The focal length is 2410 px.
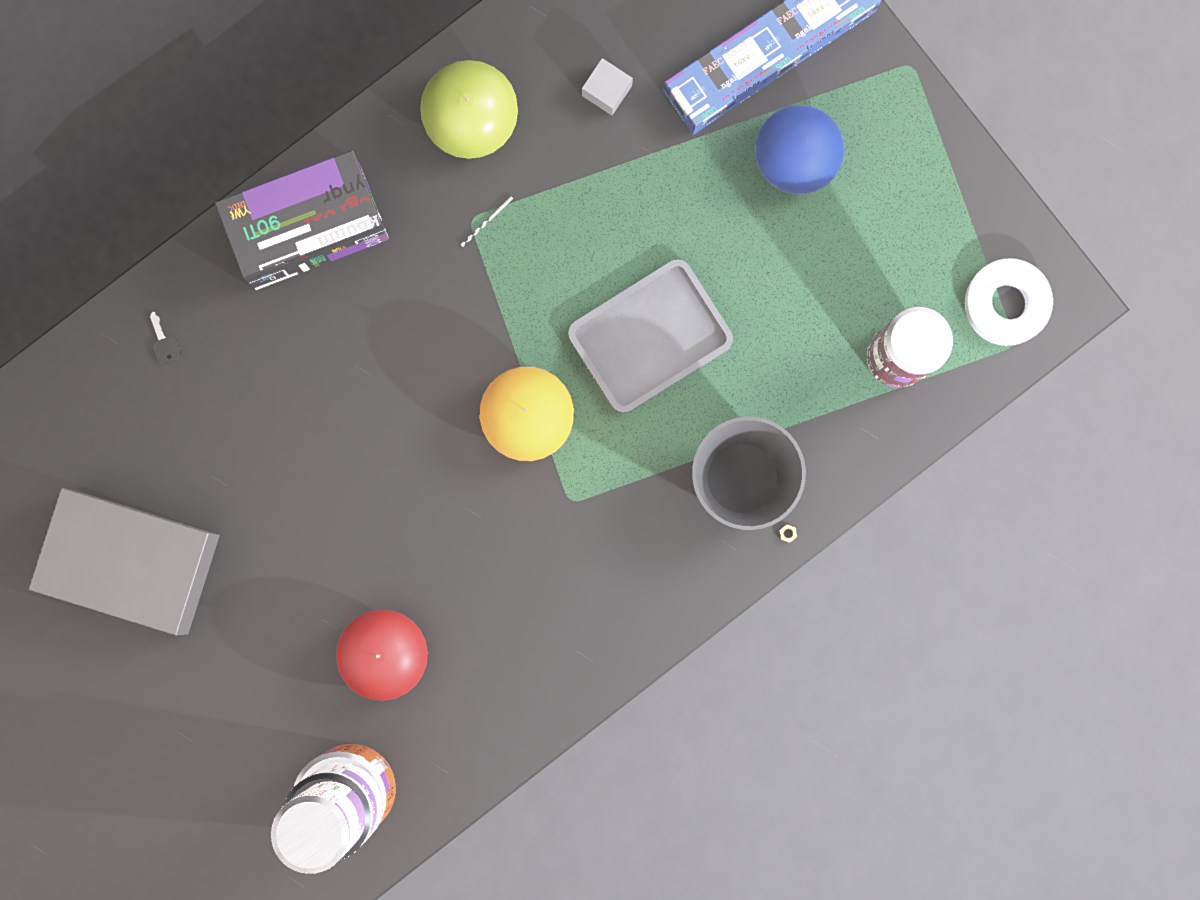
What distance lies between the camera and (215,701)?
6.592 feet

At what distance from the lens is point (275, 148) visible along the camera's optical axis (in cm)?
258.1

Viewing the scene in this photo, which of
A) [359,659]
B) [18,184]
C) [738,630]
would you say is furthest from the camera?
[738,630]

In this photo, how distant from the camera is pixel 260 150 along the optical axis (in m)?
2.546

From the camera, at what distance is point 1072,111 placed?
2.716m

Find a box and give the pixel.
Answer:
[124,562]

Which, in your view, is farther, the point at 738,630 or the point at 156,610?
the point at 738,630

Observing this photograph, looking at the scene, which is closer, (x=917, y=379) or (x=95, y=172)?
(x=917, y=379)

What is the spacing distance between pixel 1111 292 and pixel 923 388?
0.589 ft

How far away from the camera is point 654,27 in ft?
6.717

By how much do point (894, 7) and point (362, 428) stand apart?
1.001 meters

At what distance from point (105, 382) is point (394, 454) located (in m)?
0.250

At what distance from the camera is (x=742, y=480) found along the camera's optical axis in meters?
2.020

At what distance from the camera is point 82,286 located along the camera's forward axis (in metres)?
2.536

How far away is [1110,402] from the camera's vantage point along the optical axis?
106.13 inches

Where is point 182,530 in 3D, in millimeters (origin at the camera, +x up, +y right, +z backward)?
(-65, -339, -1956)

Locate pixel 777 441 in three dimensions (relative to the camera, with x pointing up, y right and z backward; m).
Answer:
(0.007, 0.145, -1.971)

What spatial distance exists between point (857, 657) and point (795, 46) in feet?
2.904
